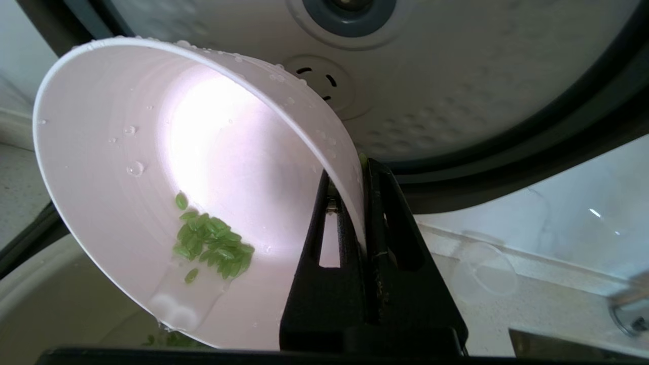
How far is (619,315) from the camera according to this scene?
497 mm

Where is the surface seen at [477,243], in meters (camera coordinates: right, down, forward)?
(0.224, 0.088, 0.480)

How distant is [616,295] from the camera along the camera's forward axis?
19.87 inches

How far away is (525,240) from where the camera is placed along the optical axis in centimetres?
46.8

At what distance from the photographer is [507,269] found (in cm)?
49.5

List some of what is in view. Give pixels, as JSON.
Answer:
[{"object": "bowl", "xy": [152, 152]}]

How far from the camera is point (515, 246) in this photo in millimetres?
476

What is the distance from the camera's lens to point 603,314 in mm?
500

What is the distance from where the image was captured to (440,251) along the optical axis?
1.598 feet

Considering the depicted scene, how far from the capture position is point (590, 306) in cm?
50.3
